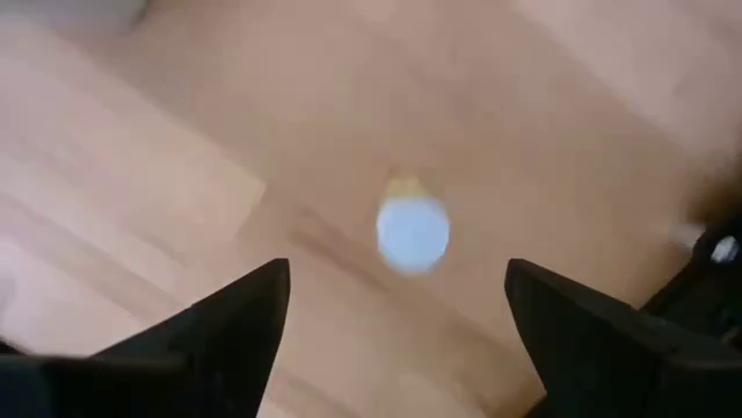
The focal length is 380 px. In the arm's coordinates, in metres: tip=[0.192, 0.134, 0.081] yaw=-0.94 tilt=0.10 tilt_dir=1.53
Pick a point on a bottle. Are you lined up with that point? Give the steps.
Bottle: at (413, 236)
Spot straight below the gripper: (406, 237)
Error right in the picture ≈ 0.003 m
Error up in the picture ≈ 0.000 m
Picture right, in the arm's axes = (cos(yaw), sin(yaw)) = (cos(-0.94), sin(-0.94)) = (0.590, -0.808)
Picture up, in the arm's axes = (-sin(yaw), cos(yaw)) = (0.808, 0.590)
Move = error right * picture right + error up * picture up = 0.003 * (0.590, -0.808) + 0.000 * (0.808, 0.590) = (0.002, -0.002) m
New position = tip + move = (0.192, 0.134) + (0.002, -0.002) = (0.194, 0.132) m
Length of the move = sqrt(0.002^2 + (-0.002)^2) = 0.003 m
Lined up (within 0.02 m)? 0.003 < 0.02, so yes
